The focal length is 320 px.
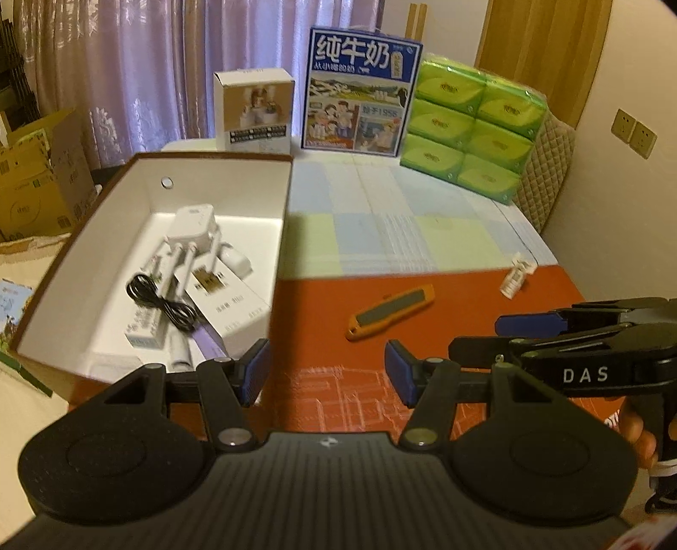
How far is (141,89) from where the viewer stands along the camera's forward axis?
3.740 feet

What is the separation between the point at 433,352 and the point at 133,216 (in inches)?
18.45

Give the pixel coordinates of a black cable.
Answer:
(165, 303)

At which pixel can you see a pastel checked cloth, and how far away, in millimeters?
(397, 224), 534 millimeters

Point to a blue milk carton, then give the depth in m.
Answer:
[359, 92], 0.585 m

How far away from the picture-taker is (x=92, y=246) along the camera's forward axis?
30.3 cm

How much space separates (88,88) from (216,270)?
5.181 feet

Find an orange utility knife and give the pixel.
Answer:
(391,312)

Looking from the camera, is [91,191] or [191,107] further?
[191,107]

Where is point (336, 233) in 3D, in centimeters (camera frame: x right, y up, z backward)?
(-0.3, 6.6, -49.8)

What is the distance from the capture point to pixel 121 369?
28.9cm

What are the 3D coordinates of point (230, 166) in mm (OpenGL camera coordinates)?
(-156, 156, -421)

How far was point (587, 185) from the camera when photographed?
0.808 metres

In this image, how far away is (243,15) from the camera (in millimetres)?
1017

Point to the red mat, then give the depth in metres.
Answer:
(338, 303), 0.405 metres

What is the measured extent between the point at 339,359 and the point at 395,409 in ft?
0.280

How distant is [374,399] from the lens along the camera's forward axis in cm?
32.0

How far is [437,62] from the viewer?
0.494 meters

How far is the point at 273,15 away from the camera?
103.7 centimetres

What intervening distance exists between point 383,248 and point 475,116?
344 mm

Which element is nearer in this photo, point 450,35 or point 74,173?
point 450,35

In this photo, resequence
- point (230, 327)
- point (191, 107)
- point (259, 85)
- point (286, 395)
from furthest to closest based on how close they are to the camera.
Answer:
point (191, 107), point (259, 85), point (286, 395), point (230, 327)

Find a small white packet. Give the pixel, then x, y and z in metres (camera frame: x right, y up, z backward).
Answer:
[515, 275], at (0.279, -0.002, -0.445)
